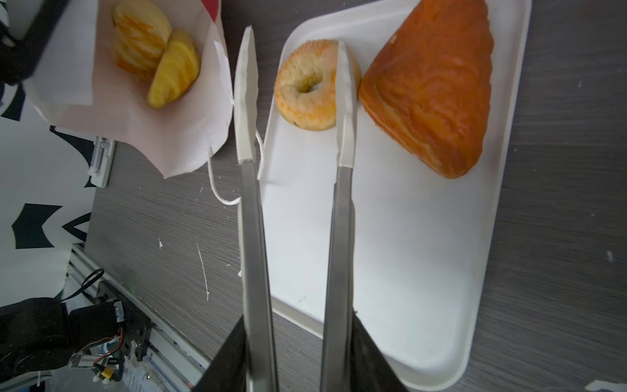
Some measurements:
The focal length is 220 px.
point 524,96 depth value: 6 in
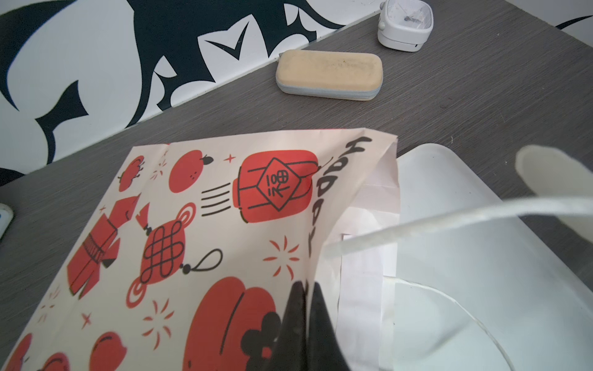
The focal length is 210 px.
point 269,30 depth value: 16 in
